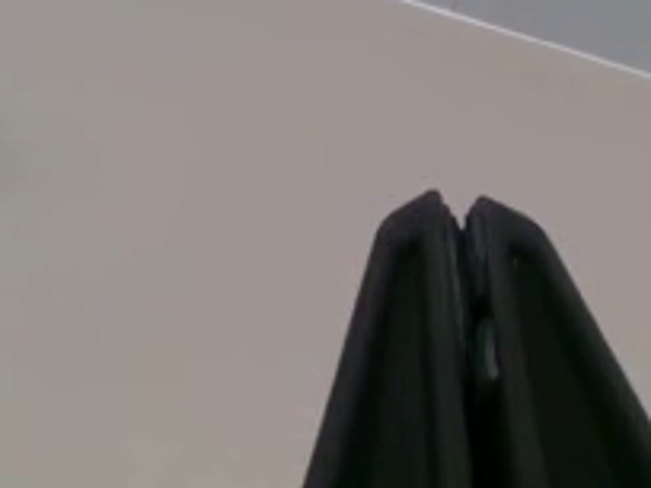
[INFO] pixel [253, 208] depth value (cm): 53.6
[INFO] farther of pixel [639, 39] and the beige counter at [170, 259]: pixel [639, 39]
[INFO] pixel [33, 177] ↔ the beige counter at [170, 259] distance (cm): 10.0
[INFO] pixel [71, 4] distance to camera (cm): 71.2
